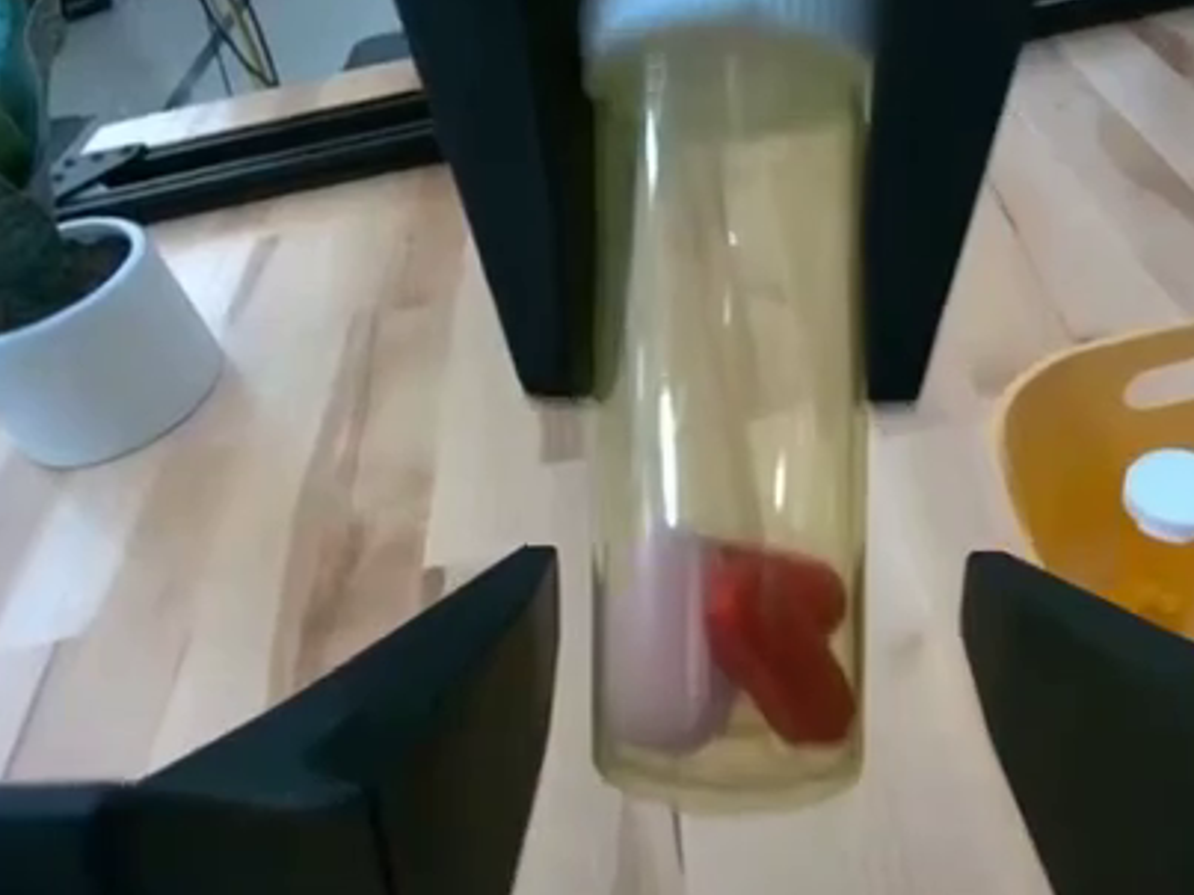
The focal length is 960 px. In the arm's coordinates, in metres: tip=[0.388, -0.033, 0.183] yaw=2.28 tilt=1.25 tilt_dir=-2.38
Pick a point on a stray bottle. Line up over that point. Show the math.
Stray bottle: at (724, 13)
Going straight down, the gripper lands at: (767, 587)
Gap right in the picture ≈ 0.004 m
Gap up in the picture ≈ -0.002 m
Picture right, in the arm's axes = (cos(yaw), sin(yaw)) = (cos(2.28), sin(2.28)) = (-0.651, 0.759)
Picture up, in the arm's axes = (-sin(yaw), cos(yaw)) = (-0.759, -0.651)
Move = gap right × picture right + gap up × picture up = 0.004 × (-0.651, 0.759) + (-0.002) × (-0.759, -0.651) = (-0.001, 0.004) m
Goal = tip + move = (0.388, -0.033) + (-0.001, 0.004) = (0.387, -0.029) m
Distance to move = √((-0.001)² + 0.004²) = 0.004 m
Lined up before moving (within 0.02 m)? 0.004 < 0.02, so yes
